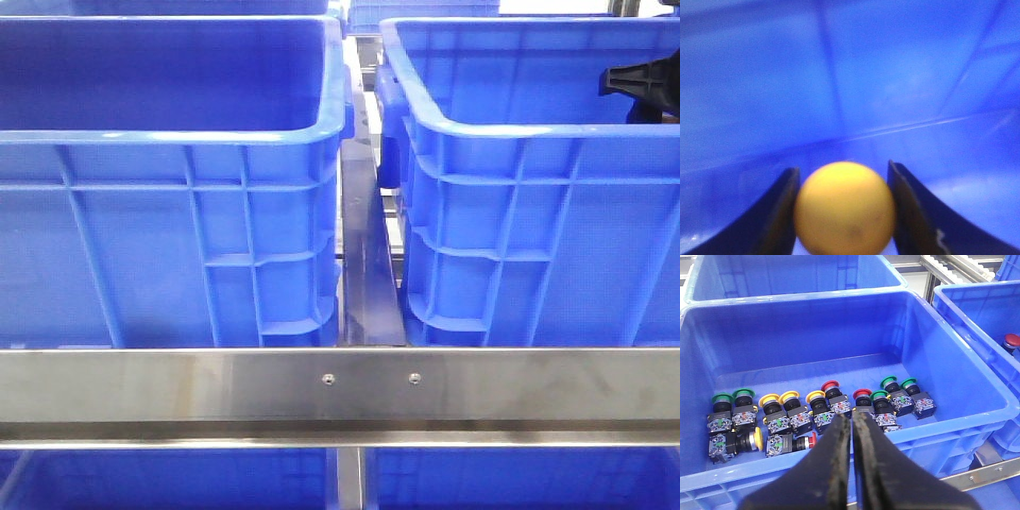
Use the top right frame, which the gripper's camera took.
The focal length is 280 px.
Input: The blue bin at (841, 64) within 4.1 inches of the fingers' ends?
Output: Yes.
